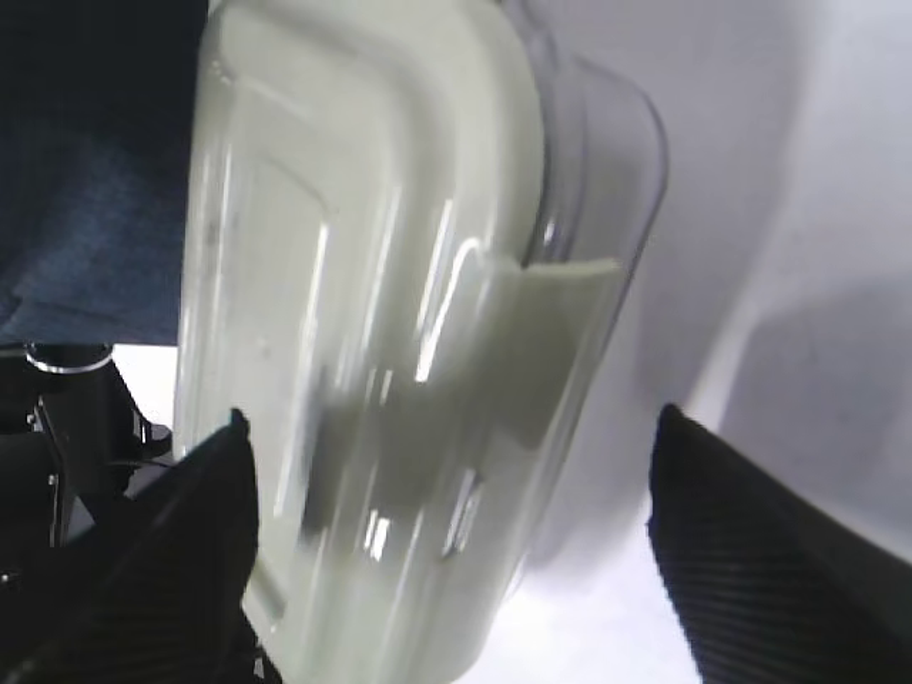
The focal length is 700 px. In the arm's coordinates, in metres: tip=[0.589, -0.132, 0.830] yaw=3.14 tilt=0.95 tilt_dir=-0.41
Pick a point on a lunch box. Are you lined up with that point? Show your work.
Lunch box: pixel (372, 358)
Going straight down, the gripper lands at: (452, 463)
Gap right in the image ≈ 0.001 m
Gap up in the image ≈ 0.020 m
Image right, in the arm's axes = (cos(yaw), sin(yaw)) = (cos(3.14), sin(3.14)) = (-1.000, 0.002)
Image up, in the arm's axes = (-sin(yaw), cos(yaw)) = (-0.002, -1.000)
Move = gap right * image right + gap up * image up = 0.001 * (-1.000, 0.002) + 0.020 * (-0.002, -1.000) = (-0.001, -0.020) m
Target = tip + move = (0.589, -0.132) + (-0.001, -0.020) = (0.588, -0.152) m
Distance to move = sqrt((-0.001)^2 + (-0.020)^2) = 0.02002 m
Lined up (within 0.02 m)? 0.02002 >= 0.02, so no
